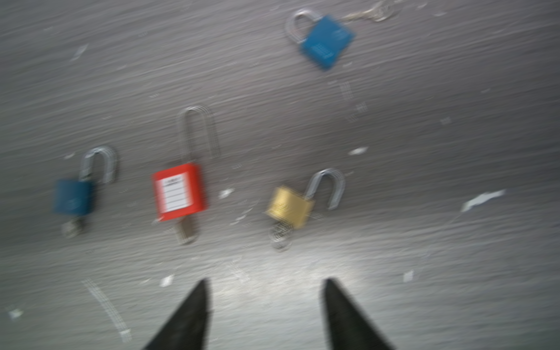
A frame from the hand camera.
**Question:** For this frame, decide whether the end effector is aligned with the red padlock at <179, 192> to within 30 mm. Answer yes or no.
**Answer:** no

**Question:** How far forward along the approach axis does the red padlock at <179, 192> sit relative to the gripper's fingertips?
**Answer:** Estimated 101 mm.

